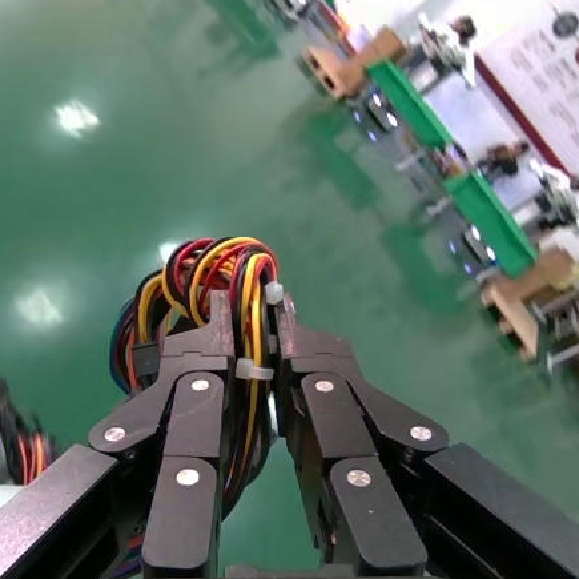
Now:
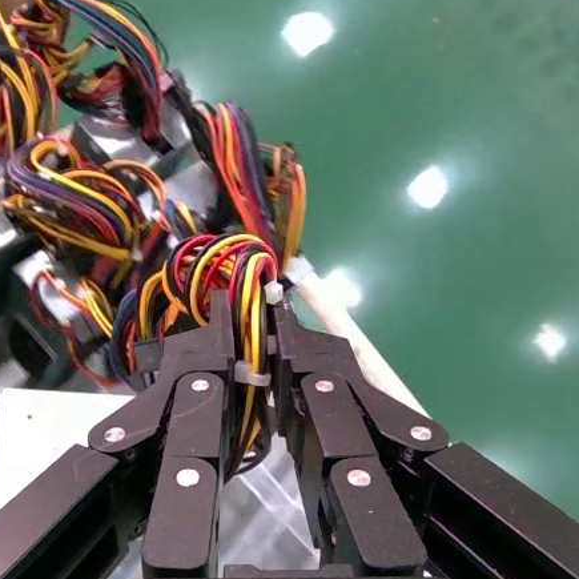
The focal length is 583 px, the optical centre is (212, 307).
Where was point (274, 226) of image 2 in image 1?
hidden
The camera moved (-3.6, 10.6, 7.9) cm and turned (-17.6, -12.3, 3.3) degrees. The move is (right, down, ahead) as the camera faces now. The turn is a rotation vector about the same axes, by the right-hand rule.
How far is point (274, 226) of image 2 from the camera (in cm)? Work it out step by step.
In image 1: hidden, so can't triangulate
Depth ≈ 45.2 cm
